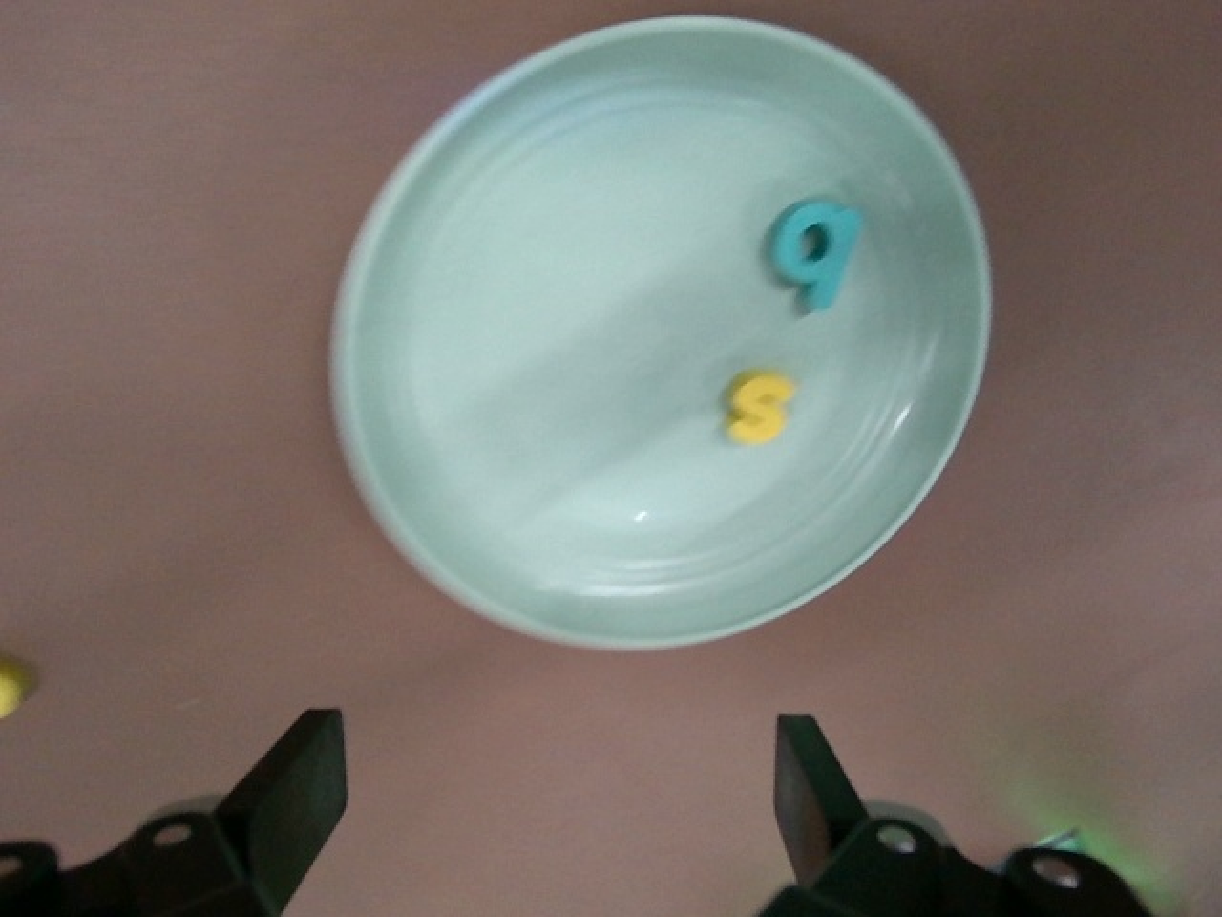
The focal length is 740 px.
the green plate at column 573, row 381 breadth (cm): 19.5
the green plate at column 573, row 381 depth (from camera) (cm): 24.0
